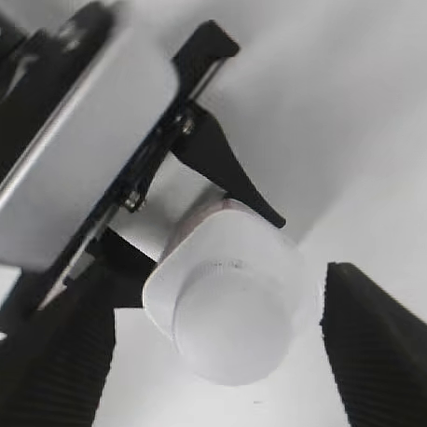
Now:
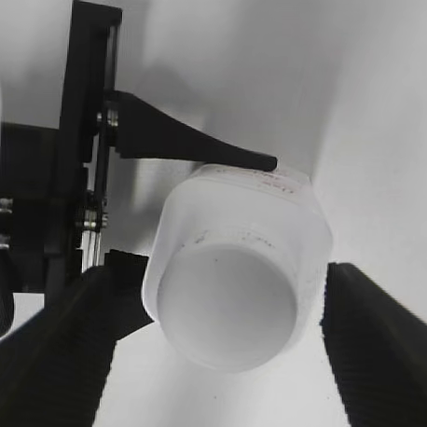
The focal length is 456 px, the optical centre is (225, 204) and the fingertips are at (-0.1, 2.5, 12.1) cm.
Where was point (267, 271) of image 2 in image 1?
[273, 306]
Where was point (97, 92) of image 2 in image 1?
[183, 96]
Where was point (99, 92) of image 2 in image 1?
[184, 97]
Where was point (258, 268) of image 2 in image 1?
[266, 304]
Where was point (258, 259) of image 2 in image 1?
[268, 296]
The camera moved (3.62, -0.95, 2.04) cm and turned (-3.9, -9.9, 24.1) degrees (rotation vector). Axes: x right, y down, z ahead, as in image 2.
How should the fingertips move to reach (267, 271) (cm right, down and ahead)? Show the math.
Same point in image 1: (273, 306)
Lens distortion: small
With the camera's turn undone = (273, 306) rotated by (3.9, 9.9, -24.1) degrees = (384, 232)
Disparity in x = 384 − 267 = 117 px
Pixels from centre = 384 − 225 = 159 px
Depth = (focal length × move right − pixels from centre × move ahead) / disparity = (456 × 3.62 − 159 × 2.04) / 117 = (1650.72 − 324.36) / 117 = 1326.36 / 117 = 11.3 cm
Right of the camera = (x − centre x) × depth / focal length = (267 − 225) × 11.3 / 456 = 1.0 cm
Down from the camera = (y − centre y) × depth / focal length = (271 − 204) × 11.3 / 456 = 1.7 cm
From the fingertips = (right, down, depth) − fingertips = (1.0, 1.7, 11.3) − (-0.1, 2.5, 12.1) = (1.1, -0.8, -0.8) cm
Between the fingers? maybe
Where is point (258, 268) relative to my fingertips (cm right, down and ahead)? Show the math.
Same point in image 1: (266, 304)
Lens distortion: small
With the camera's turn undone = (266, 304) rotated by (3.9, 9.9, -24.1) degrees = (377, 233)
Disparity in x = 377 − 258 = 119 px
Pixels from centre = 377 − 225 = 152 px
Depth = (focal length × move right − pixels from centre × move ahead) / disparity = (456 × 3.62 − 152 × 2.04) / 119 = (1650.72 − 310.08) / 119 = 1340.64 / 119 = 11.3 cm
Right of the camera = (x − centre x) × depth / focal length = (258 − 225) × 11.3 / 456 = 0.8 cm
Down from the camera = (y − centre y) × depth / focal length = (268 − 204) × 11.3 / 456 = 1.6 cm
From the fingertips = (right, down, depth) − fingertips = (0.8, 1.6, 11.3) − (-0.1, 2.5, 12.1) = (0.9, -0.9, -0.8) cm
Between the fingers? maybe
